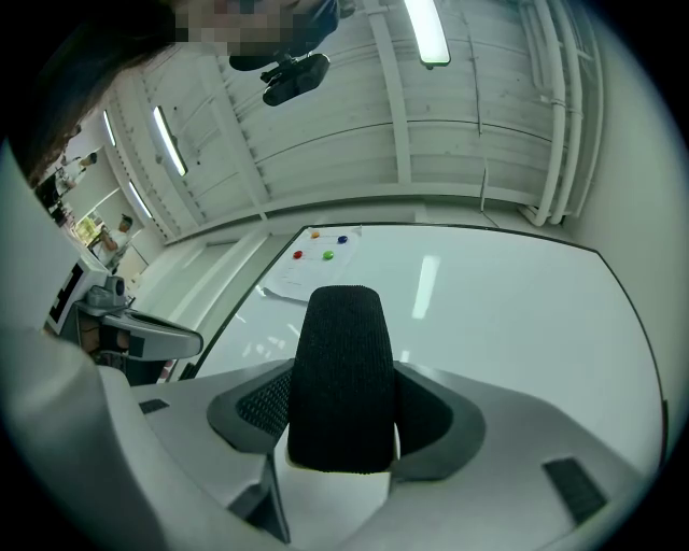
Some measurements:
> depth from camera for the black eraser at [341, 377]
Give it in mm. Digits only.
79
> Between the point at [384, 195] and the point at [287, 220], which is further from where the shot was taken?
point at [287, 220]
> Compute the depth difference, the point at [383, 202] minus the point at [459, 347]. Give it in mm. Digits only.
1221
> How far back from the lens is the point at [230, 381] in mm? Digits only.
60
> Can you tell how far the point at [284, 372] is from the camera in mm? Digits only.
79
> Say how far the black eraser at [341, 377] is from the point at [384, 195]. Give it in mm. Digits only.
1504
> Is the point at [418, 375] out past 41 mm from the camera? Write 1 for yes and 0 for no.
1
